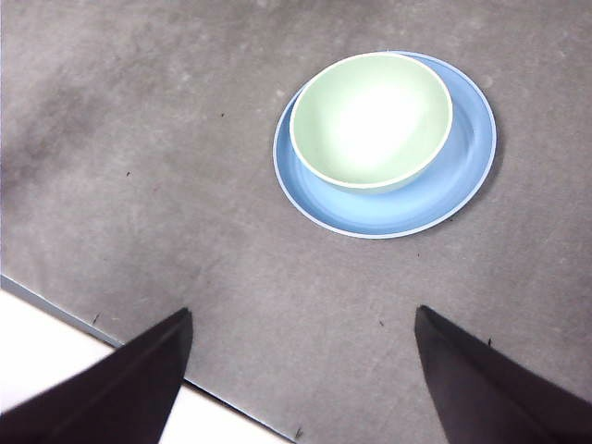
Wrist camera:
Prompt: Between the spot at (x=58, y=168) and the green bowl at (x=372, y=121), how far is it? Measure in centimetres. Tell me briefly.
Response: About 36.2 centimetres, straight-line.

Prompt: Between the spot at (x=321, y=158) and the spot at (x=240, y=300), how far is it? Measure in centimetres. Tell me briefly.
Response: About 15.1 centimetres, straight-line.

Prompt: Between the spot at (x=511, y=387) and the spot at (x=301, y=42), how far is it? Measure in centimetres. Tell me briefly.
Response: About 47.4 centimetres, straight-line.

